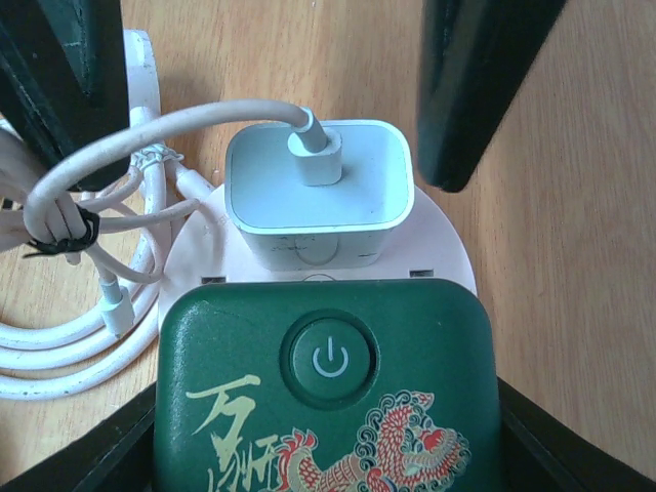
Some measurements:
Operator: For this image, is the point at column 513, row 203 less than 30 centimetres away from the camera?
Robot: Yes
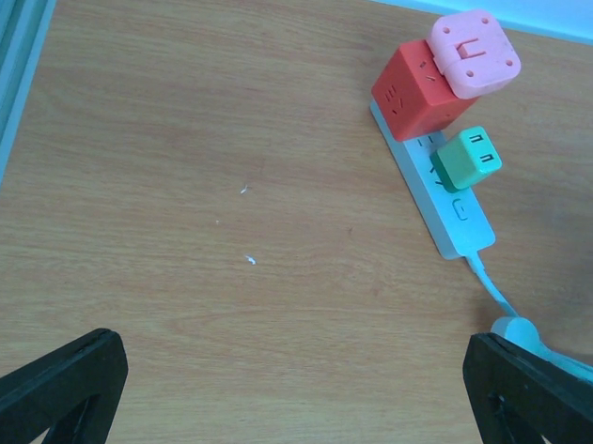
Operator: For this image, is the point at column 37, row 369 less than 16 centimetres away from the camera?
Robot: Yes
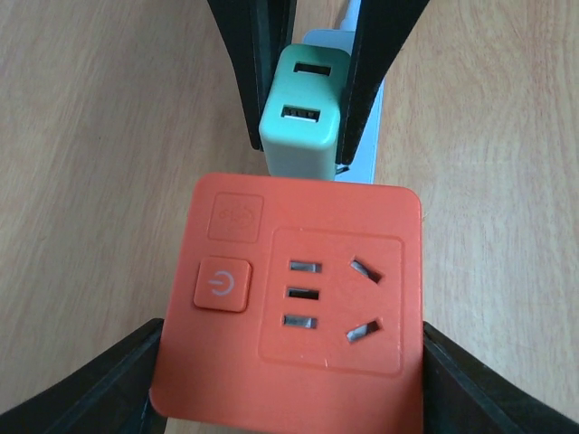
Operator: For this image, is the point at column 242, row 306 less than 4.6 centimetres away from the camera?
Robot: No
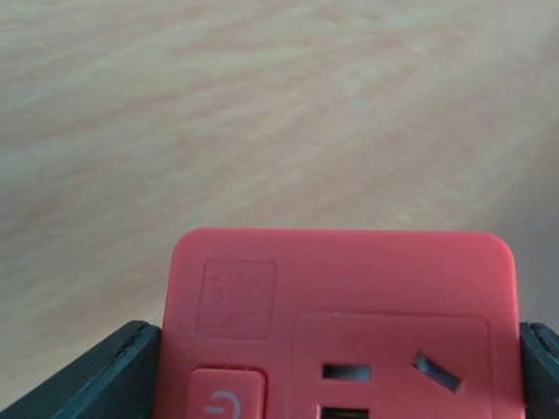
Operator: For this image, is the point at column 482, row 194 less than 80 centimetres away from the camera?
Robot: Yes
